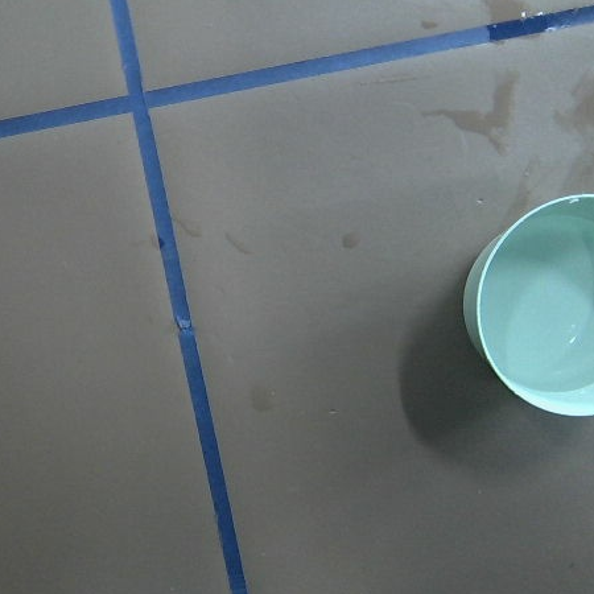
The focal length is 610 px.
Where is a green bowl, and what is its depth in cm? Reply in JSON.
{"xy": [568, 308], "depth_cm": 36.4}
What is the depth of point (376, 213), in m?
0.362
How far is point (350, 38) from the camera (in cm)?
35.7
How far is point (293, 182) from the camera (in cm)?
36.0
